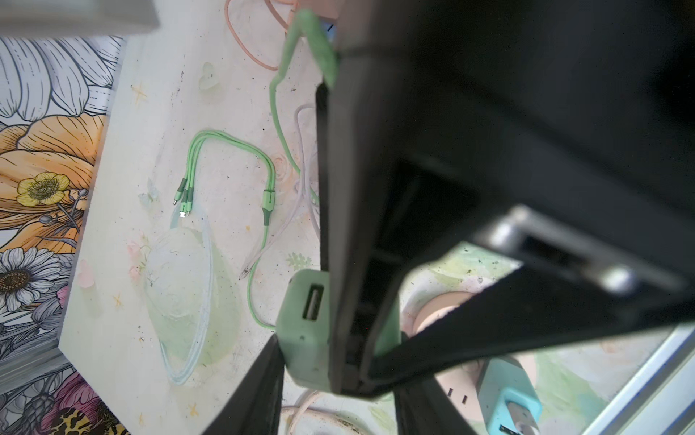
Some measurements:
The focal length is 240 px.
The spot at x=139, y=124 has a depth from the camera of 37.6 cm.
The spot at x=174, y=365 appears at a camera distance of 38.9 cm.
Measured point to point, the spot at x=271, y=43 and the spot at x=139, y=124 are 25.0 cm apart.
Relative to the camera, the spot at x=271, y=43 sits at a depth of 29.3 cm.
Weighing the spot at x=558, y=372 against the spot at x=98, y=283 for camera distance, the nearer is the spot at x=558, y=372.
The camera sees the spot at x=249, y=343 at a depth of 33.6 cm.
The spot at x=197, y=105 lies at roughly 33.7 cm from the camera.
